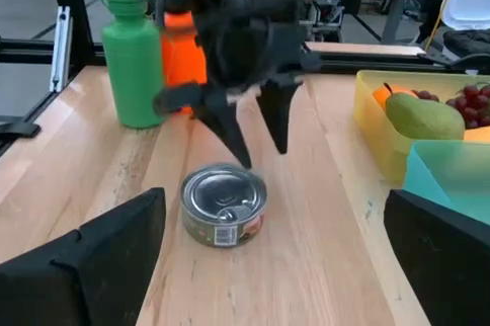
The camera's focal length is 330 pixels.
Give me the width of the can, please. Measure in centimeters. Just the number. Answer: 7.7
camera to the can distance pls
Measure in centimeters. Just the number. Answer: 31.8
